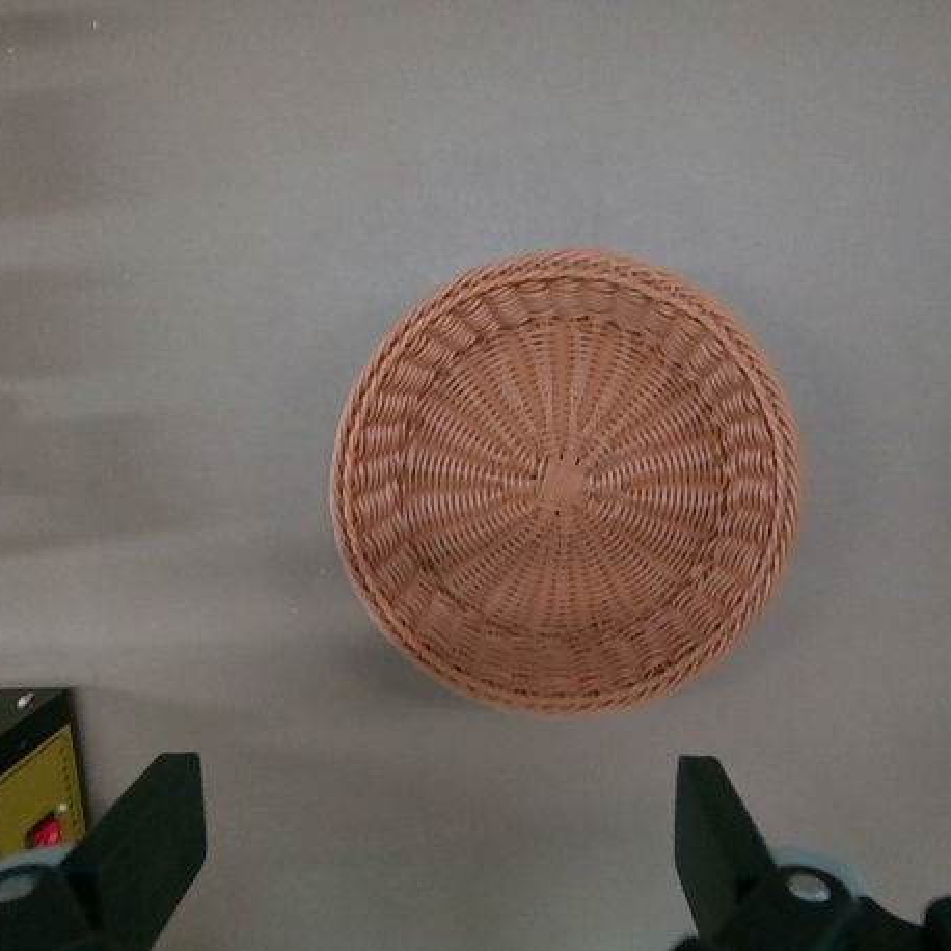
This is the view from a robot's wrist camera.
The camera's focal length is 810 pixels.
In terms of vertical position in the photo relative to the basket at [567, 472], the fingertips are further down.
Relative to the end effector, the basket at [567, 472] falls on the right.
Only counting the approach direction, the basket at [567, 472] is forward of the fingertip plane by 39 centimeters.
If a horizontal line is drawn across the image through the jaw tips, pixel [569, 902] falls below it.
